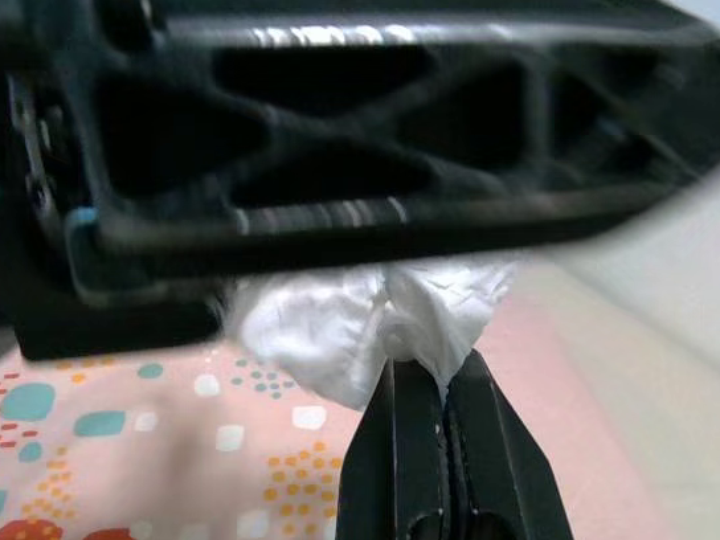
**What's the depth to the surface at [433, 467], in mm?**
68 millimeters

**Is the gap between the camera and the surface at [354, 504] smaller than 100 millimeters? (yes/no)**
yes

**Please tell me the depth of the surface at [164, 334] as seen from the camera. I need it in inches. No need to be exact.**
3 inches

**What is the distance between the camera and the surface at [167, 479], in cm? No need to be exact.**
33 centimeters

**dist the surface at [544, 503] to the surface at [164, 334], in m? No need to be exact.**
0.06 meters

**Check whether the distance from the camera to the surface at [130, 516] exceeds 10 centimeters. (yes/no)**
yes

